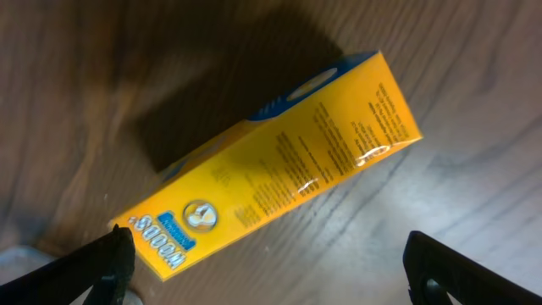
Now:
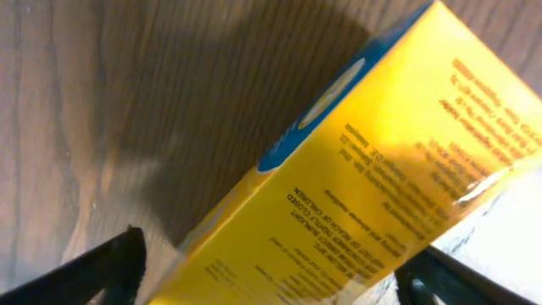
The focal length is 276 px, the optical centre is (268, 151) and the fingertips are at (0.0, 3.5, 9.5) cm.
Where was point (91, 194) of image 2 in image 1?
[99, 142]
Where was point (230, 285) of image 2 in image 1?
[225, 185]
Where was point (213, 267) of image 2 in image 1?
[218, 171]
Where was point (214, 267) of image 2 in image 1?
[218, 171]
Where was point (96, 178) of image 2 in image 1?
[106, 129]
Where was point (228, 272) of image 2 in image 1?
[226, 176]
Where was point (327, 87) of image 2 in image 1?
[309, 79]
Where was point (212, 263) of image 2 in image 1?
[218, 168]
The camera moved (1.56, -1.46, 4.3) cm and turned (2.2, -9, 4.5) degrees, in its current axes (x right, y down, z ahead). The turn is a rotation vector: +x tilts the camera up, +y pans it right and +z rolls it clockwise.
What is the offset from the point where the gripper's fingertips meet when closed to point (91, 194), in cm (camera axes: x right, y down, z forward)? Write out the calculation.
Same point in image 1: (99, 142)
Lens distortion: small
Without the rotation = (99, 142) rotated by (-2.2, 9, -4.5) degrees = (154, 164)
Parallax in x = 154 - 91 = 63 px
Pixels from centre = 154 - 268 = -114 px
Depth = (focal length × move right - pixels from centre × move ahead) / parallax = (276 × 1.56 - (-114) × 4.3) / 63 = (430.56 - (-490.2)) / 63 = 920.76 / 63 = 14.6 cm
Right of the camera = (x - centre x) × depth / focal length = (91 - 268) × 14.6 / 276 = -9.4 cm
Down from the camera = (y - centre y) × depth / focal length = (194 - 151) × 14.6 / 276 = 2.3 cm
Offset = (right, down, depth) - fingertips = (-9.4, 2.3, 14.6) - (0.0, 3.5, 9.5) = (-9.4, -1.2, 5.1) cm
Would closing now pinch that exact spot? no
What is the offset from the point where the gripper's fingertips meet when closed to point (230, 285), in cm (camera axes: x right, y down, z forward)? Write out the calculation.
Same point in image 1: (225, 185)
Lens distortion: small
Without the rotation = (225, 185) rotated by (-2.2, 9, -4.5) degrees = (272, 197)
Parallax in y = 197 - 285 = -88 px
Pixels from centre = 197 - 151 = 46 px
Depth = (focal length × move down - pixels from centre × move ahead) / parallax = (276 × (-1.46) - 46 × 4.3) / (-88) = (-402.96 - 197.8) / (-88) = -600.76 / (-88) = 6.8 cm
Right of the camera = (x - centre x) × depth / focal length = (230 - 268) × 6.8 / 276 = -0.9 cm
Down from the camera = (y - centre y) × depth / focal length = (285 - 151) × 6.8 / 276 = 3.3 cm
Offset = (right, down, depth) - fingertips = (-0.9, 3.3, 6.8) - (0.0, 3.5, 9.5) = (-0.9, -0.2, -2.7) cm
Would closing now pinch that exact spot? maybe
